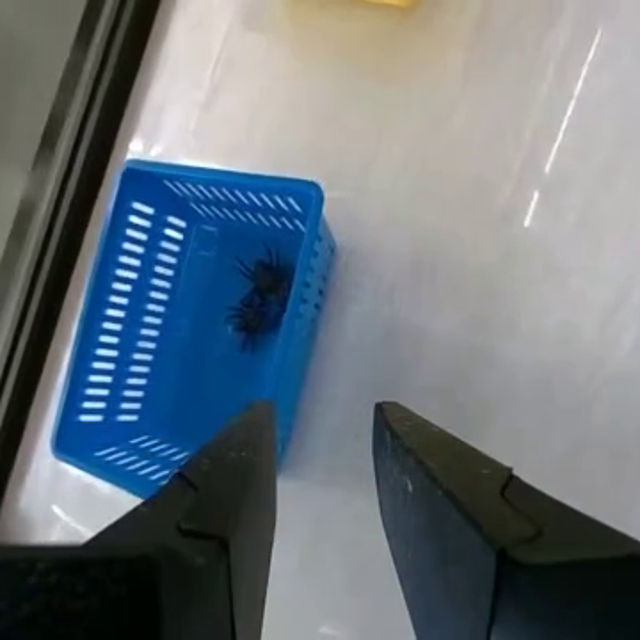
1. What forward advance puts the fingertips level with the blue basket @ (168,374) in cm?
19.8
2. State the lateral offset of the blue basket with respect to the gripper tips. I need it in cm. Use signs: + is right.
-7.0
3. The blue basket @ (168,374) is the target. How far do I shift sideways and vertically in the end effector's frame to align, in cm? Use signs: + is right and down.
[-7.0, 8.1]
